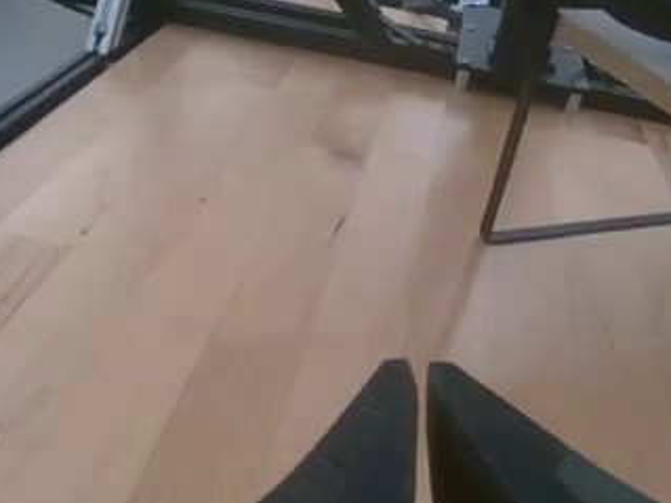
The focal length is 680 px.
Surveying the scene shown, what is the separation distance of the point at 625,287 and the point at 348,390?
0.678ft

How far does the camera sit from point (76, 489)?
260 mm

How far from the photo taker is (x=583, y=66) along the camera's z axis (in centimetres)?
64.5

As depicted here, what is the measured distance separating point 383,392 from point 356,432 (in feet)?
0.045

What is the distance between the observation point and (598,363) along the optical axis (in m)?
0.356

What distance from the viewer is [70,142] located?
47.5cm

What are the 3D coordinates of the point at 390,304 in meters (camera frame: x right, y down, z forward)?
(0.031, 0.029, 0.376)

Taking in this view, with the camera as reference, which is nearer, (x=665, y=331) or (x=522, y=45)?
(x=665, y=331)

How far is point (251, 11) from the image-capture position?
2.264 ft

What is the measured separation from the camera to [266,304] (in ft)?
1.192

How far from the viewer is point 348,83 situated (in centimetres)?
61.8

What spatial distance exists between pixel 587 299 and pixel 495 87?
31.0 cm

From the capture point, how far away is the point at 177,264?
381 mm

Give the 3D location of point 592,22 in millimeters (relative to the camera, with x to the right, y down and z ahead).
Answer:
(123, -109, 327)

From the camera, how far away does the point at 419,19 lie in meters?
0.759

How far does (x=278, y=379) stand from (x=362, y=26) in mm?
440

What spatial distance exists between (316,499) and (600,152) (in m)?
0.566

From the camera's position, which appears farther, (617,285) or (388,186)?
(388,186)

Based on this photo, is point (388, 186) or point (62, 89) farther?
point (62, 89)

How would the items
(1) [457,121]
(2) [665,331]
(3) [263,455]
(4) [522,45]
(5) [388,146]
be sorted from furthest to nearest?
1. (4) [522,45]
2. (1) [457,121]
3. (5) [388,146]
4. (2) [665,331]
5. (3) [263,455]

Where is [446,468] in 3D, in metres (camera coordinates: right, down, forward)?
(0.014, 0.027, 0.085)

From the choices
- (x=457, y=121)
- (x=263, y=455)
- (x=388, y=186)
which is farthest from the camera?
(x=457, y=121)

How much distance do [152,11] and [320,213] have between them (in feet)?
1.134
